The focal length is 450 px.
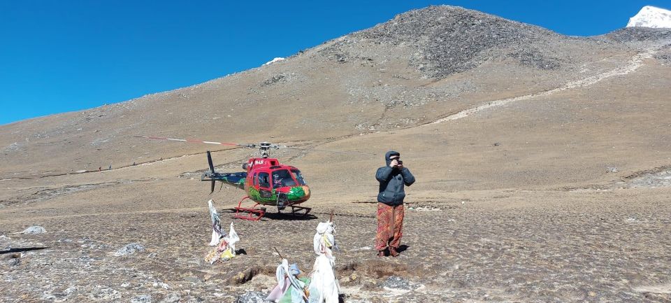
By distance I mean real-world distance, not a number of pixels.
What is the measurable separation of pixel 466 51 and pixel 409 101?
2236 cm

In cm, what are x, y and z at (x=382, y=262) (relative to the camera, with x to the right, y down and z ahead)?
(84, 199, 801)

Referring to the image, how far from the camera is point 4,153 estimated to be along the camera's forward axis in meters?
48.4

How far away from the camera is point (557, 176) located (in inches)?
920

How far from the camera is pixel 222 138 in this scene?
156 feet

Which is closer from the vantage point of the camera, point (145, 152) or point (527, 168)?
point (527, 168)

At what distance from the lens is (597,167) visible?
78.9 feet

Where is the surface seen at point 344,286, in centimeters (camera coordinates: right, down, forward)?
(14, 211, 701)

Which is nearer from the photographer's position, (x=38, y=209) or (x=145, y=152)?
(x=38, y=209)

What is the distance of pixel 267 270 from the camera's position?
770 centimetres

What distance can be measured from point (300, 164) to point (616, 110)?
92.8ft

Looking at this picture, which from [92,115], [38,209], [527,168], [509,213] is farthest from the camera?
[92,115]

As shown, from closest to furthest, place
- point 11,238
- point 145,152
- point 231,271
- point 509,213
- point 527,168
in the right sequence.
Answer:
point 231,271 → point 11,238 → point 509,213 → point 527,168 → point 145,152

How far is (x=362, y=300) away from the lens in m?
6.30

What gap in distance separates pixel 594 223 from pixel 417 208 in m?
7.00

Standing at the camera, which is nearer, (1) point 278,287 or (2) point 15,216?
(1) point 278,287

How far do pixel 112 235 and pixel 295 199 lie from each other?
529cm

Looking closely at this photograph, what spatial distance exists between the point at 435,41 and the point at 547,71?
21990mm

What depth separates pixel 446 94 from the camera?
5559 cm

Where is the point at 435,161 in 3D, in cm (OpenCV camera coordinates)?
(665, 65, 2989)

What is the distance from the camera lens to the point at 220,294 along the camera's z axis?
6.57 metres

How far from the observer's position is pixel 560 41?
72562 millimetres

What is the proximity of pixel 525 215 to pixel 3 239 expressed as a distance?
44.8ft
